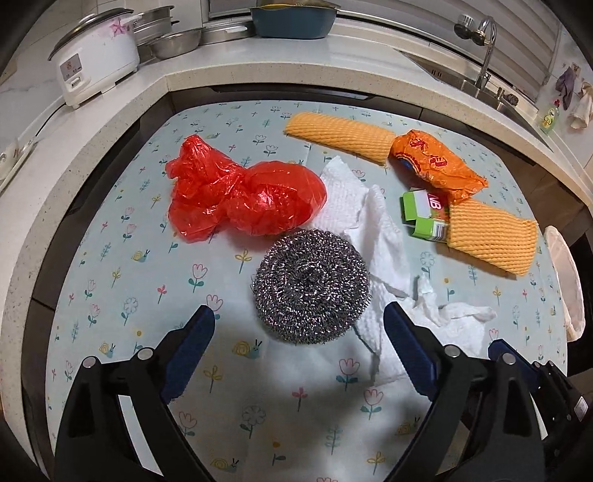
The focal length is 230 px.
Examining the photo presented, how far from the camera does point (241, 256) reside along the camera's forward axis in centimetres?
18.7

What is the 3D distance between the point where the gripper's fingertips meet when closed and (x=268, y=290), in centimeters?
2.0

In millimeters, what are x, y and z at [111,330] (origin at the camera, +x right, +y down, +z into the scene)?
(-168, 81, 142)

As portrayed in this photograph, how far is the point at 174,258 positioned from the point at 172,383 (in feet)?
0.47

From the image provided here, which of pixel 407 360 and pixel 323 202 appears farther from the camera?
pixel 323 202

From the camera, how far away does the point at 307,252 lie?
14.3 centimetres

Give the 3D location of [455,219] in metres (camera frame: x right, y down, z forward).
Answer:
(0.149, -0.020, 0.177)

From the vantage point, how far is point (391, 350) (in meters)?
0.15

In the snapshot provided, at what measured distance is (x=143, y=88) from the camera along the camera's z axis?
0.879ft

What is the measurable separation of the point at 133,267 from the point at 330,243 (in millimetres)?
183

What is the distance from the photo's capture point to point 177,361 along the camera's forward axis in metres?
0.07

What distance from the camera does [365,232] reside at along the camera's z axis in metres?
0.18

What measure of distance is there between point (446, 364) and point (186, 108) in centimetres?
52.5

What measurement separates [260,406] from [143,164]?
32.8 centimetres

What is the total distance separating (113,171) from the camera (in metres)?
0.24

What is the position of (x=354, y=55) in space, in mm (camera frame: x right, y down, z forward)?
(127, -407, 368)

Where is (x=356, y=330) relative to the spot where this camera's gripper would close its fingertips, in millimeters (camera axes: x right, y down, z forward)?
(44, 31, 25)

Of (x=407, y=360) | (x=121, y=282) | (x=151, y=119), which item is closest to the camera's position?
(x=407, y=360)

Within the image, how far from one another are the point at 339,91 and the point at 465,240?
1.057ft

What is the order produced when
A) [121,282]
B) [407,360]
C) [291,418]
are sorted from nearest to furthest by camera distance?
[407,360] → [291,418] → [121,282]

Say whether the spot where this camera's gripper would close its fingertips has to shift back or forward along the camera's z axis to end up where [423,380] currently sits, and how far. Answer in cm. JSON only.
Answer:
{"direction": "back", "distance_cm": 6.5}

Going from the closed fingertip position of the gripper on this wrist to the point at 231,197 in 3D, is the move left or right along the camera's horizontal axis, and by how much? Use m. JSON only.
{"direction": "left", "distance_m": 0.046}

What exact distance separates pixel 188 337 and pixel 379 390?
0.13 m

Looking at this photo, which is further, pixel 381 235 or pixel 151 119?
pixel 151 119

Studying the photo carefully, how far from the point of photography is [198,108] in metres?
0.35

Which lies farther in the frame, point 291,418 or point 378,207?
point 378,207

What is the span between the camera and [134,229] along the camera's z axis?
20.1 centimetres
